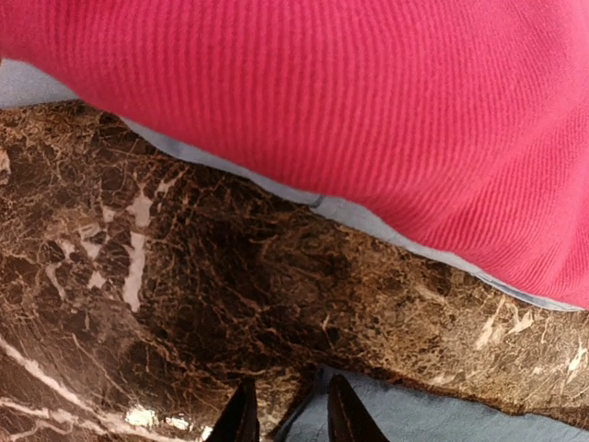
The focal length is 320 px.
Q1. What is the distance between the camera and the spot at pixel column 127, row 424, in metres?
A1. 0.093 metres

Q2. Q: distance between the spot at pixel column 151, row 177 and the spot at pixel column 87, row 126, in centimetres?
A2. 3.2 centimetres

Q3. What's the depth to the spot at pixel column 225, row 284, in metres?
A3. 0.101 metres

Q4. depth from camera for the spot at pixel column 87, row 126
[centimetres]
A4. 9.3 centimetres

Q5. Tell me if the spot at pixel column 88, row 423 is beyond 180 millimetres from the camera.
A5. No

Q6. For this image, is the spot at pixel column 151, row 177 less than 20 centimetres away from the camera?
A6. Yes

